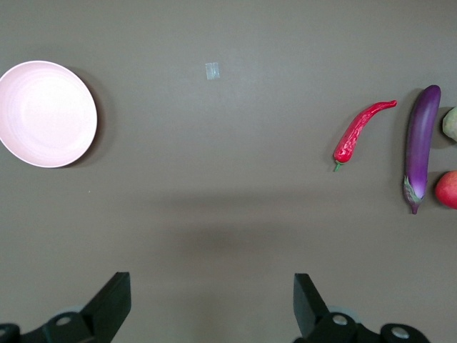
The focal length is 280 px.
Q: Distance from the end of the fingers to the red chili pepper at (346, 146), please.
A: It measures 44.5 centimeters.
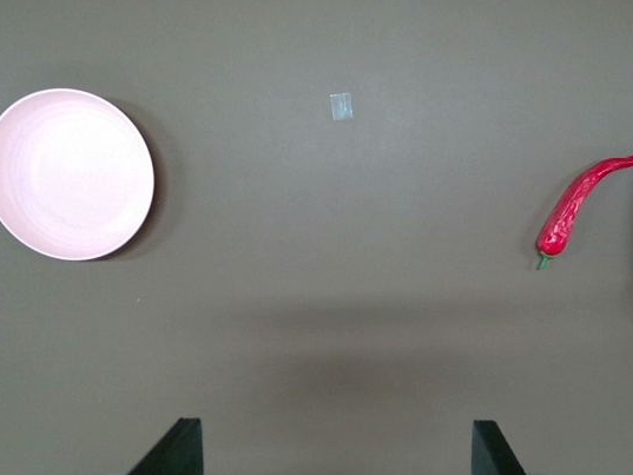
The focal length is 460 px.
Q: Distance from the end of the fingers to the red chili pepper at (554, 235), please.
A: It measures 44.7 centimeters.
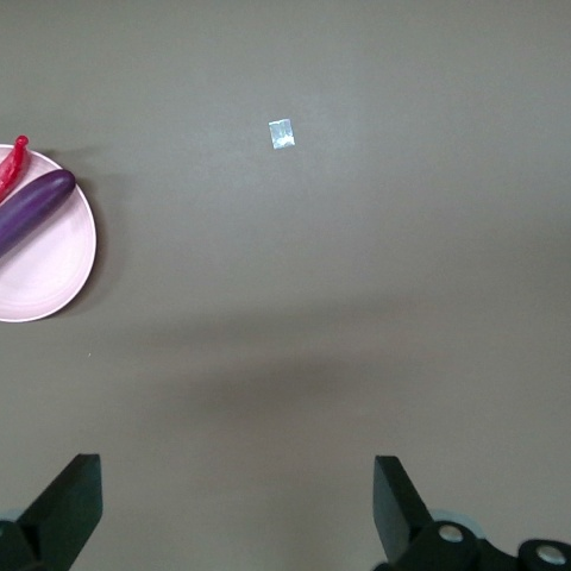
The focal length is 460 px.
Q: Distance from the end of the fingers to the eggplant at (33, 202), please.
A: It measures 43.7 centimeters.
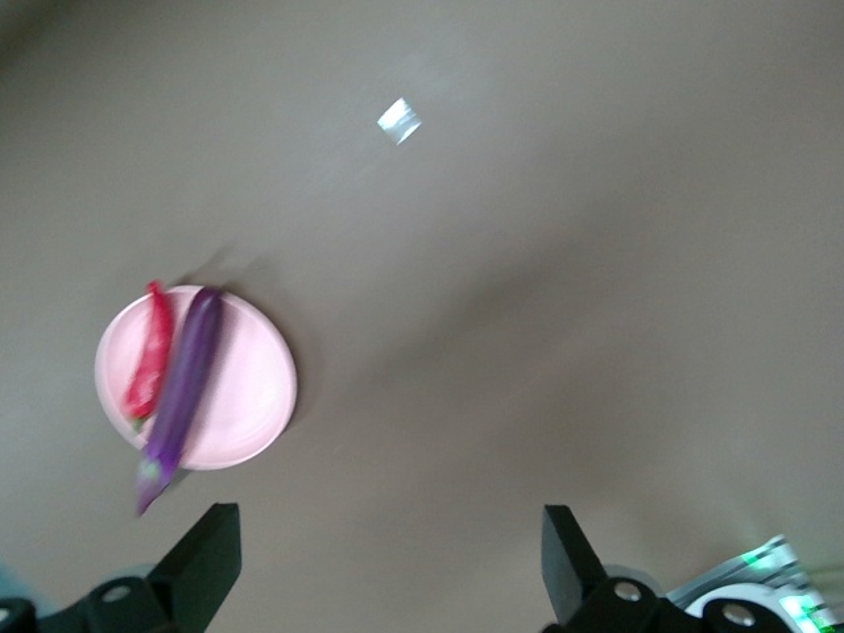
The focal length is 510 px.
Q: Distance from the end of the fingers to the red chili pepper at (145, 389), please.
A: It measures 44.3 centimeters.
